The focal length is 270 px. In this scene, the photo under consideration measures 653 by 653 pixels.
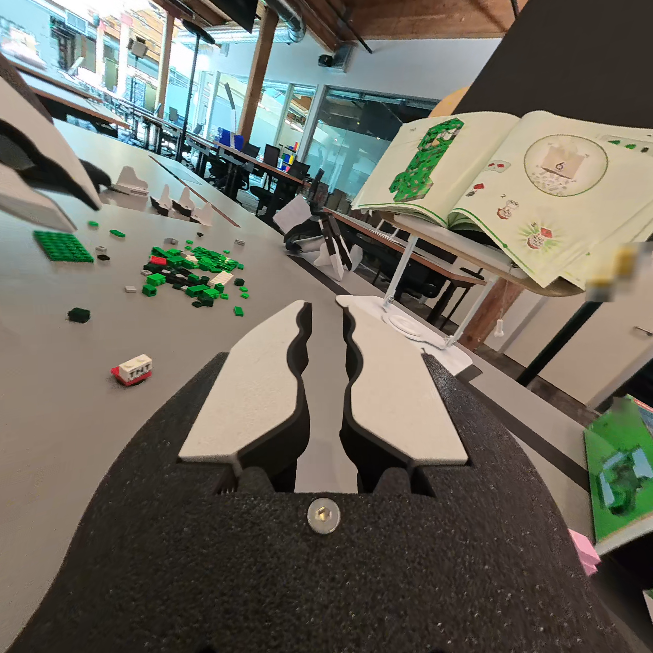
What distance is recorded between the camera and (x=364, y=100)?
15.078ft

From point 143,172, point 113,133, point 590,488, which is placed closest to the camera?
point 590,488

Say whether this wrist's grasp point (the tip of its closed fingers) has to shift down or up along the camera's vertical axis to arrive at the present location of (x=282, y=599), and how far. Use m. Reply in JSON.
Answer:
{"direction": "down", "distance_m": 0.050}

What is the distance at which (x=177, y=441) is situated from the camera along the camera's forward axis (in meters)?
0.07

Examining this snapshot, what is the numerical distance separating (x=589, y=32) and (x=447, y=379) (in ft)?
1.81

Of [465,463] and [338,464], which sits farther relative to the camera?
[338,464]

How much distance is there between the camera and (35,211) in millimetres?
184

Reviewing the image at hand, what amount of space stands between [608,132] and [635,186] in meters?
0.08

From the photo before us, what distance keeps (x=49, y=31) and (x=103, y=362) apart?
7.08 metres

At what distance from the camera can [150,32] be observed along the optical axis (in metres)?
4.97

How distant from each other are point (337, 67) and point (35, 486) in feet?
21.14

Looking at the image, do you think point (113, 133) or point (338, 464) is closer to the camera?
point (338, 464)

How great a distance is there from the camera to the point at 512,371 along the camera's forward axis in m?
2.90

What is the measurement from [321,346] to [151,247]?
266 millimetres

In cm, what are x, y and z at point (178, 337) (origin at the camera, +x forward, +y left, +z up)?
(23.6, 12.8, -1.0)

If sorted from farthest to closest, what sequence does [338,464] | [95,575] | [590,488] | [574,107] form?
[574,107] → [590,488] → [338,464] → [95,575]

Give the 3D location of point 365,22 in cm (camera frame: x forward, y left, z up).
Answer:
(423.4, -60.2, 470.2)

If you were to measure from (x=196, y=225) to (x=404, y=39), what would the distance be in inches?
210.27

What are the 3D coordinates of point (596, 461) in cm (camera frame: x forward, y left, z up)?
(30.5, -30.1, -15.1)

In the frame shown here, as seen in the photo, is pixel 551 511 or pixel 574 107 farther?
pixel 574 107

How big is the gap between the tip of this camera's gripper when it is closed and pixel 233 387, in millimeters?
74

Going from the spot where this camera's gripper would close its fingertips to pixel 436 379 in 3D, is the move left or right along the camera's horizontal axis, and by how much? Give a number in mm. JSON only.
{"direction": "right", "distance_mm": 33}

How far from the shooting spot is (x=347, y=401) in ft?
0.25

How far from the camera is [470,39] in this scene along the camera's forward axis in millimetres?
3362

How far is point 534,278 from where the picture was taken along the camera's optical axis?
11.72 inches

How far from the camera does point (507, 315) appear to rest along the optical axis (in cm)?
320.4

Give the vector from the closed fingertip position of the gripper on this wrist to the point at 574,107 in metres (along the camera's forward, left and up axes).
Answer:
(0.195, -0.306, 0.261)
